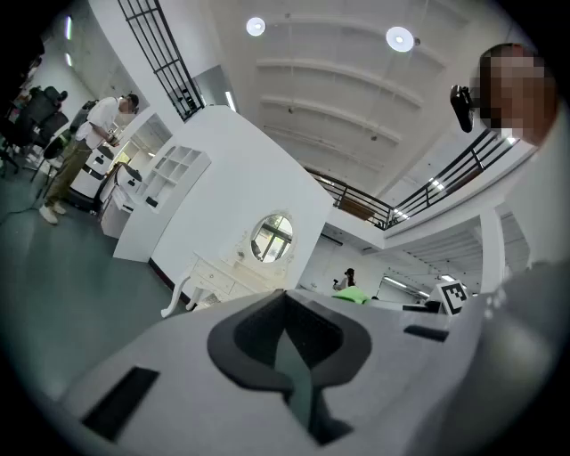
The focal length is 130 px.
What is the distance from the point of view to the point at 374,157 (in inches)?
175.22

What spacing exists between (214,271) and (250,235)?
24.09 inches

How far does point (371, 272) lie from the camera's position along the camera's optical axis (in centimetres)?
386.2

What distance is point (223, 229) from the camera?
5.232ft

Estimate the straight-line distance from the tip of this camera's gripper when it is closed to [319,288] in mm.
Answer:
4152

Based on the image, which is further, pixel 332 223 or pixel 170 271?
pixel 332 223

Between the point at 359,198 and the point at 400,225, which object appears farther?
the point at 359,198

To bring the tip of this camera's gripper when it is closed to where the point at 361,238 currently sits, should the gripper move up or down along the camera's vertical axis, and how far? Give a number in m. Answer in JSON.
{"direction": "down", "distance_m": 0.257}

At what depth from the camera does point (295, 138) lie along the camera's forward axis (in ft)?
17.54

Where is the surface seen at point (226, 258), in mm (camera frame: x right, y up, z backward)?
(-611, -348, -1323)

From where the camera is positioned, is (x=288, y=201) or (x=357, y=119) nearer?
(x=288, y=201)

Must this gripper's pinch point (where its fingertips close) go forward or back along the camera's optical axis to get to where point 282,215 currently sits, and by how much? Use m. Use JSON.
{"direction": "forward", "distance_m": 1.469}

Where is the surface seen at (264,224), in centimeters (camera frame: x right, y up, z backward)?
(-24.0, 1.0, -160.0)

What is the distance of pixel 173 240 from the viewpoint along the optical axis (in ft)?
5.20

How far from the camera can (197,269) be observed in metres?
1.02

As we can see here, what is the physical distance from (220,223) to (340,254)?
365.2cm

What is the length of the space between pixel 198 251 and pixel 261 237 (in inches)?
33.62

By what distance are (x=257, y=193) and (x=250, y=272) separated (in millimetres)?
997

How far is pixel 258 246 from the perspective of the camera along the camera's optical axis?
1526 mm

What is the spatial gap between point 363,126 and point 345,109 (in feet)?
2.81

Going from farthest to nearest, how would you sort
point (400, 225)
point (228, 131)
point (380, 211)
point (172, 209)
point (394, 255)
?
point (380, 211)
point (394, 255)
point (400, 225)
point (228, 131)
point (172, 209)

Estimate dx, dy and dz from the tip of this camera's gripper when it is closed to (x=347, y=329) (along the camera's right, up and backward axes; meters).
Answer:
(0.023, 0.003, 0.058)

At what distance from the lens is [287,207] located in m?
1.61

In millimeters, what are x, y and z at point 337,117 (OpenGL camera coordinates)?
(1855, 3864, -3818)

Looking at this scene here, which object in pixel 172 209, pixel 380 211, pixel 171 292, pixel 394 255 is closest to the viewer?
pixel 171 292

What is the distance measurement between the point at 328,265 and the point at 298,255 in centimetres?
287.8

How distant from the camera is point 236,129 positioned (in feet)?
7.34
